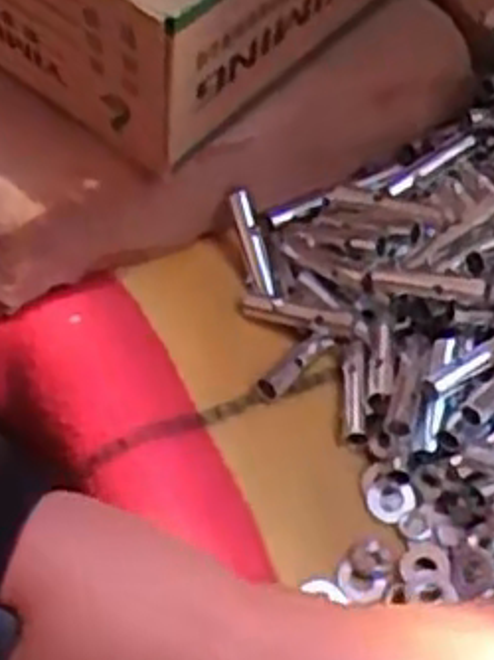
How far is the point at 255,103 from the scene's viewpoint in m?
0.449

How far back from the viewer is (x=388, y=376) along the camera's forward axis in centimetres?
43.4

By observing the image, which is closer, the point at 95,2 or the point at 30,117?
the point at 95,2

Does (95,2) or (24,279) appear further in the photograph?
(24,279)

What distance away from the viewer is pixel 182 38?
0.380 metres

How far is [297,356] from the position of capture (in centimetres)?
43.5

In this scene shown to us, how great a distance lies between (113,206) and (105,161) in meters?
0.019

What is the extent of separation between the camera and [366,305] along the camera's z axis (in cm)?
46.1

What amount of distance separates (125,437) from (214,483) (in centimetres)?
3.6

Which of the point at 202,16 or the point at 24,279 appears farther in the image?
the point at 24,279

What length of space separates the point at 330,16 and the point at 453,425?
16.6 centimetres

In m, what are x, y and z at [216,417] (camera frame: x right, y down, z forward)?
(-0.011, 0.032, 0.429)

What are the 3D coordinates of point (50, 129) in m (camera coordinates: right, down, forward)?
(-0.074, -0.075, 0.440)

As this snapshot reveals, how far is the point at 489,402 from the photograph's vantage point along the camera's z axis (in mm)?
415

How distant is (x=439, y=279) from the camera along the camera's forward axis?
42.7 centimetres

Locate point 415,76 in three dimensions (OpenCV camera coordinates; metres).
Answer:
(0.068, -0.102, 0.475)

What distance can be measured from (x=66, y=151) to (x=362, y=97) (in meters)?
0.122

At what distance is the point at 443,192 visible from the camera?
480mm

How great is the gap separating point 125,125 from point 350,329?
113 millimetres

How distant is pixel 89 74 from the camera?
0.411m

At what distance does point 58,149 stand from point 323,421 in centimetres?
13.9
